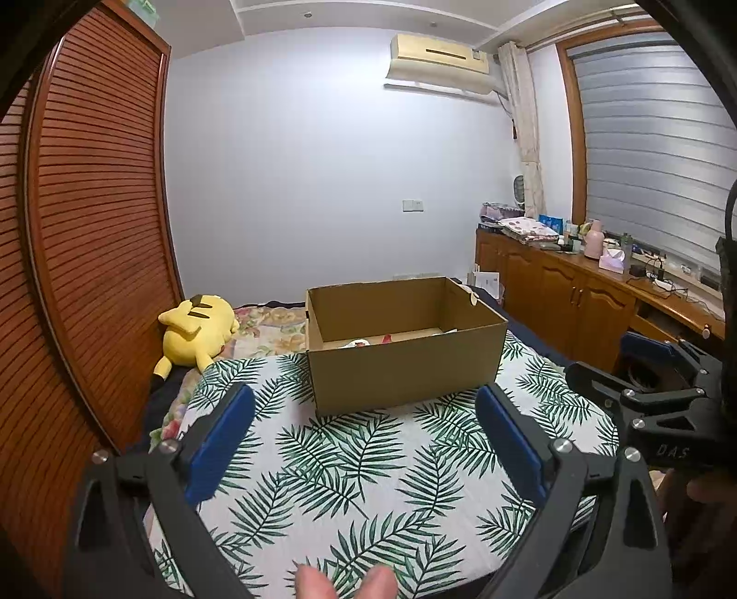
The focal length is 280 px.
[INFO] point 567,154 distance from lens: 1449 millimeters
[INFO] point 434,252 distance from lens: 2300 millimeters
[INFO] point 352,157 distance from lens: 1865 millimeters
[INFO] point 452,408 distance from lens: 408 millimeters
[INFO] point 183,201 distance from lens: 1699 millimeters
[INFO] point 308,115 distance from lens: 1669 millimeters
